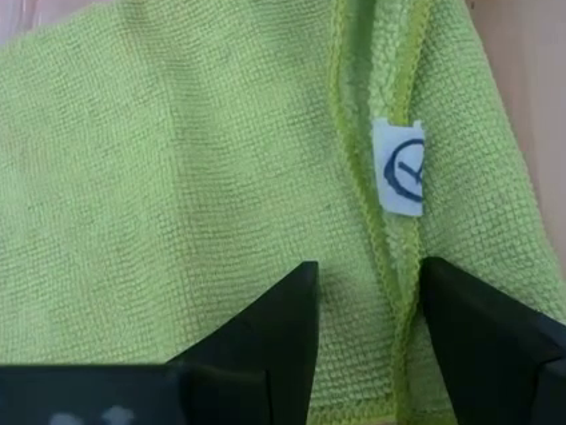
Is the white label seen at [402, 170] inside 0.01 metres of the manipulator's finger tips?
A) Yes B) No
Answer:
B)
